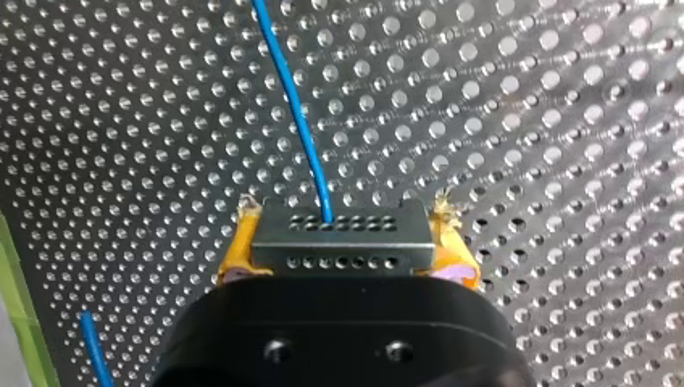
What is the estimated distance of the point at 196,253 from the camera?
14.71 inches

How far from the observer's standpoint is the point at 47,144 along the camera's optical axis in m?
0.39

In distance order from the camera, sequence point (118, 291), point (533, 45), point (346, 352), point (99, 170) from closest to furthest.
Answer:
point (346, 352) < point (533, 45) < point (99, 170) < point (118, 291)

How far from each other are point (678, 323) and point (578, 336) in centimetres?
5.2

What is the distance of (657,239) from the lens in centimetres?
25.6

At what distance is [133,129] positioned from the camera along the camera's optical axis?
1.174 feet

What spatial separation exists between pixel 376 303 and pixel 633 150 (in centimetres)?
22.2

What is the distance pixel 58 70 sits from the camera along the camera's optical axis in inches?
14.15

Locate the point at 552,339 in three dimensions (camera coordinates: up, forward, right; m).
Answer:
(-0.086, 0.296, 0.129)

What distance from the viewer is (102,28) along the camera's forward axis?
1.095ft

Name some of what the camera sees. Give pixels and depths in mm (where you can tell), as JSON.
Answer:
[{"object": "connector", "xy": [339, 237], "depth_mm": 115}, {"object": "table", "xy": [567, 121], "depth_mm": 253}, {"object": "cable", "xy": [294, 105]}]

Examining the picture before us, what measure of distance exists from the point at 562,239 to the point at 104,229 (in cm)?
34.4

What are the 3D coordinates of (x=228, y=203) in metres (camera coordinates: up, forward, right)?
(-0.004, 0.347, -0.081)

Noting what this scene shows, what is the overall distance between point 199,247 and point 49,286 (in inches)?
7.32

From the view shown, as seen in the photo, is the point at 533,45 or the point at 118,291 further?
the point at 118,291

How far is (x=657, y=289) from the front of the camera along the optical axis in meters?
0.27

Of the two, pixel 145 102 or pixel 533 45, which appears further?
pixel 145 102

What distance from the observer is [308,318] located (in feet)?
0.26
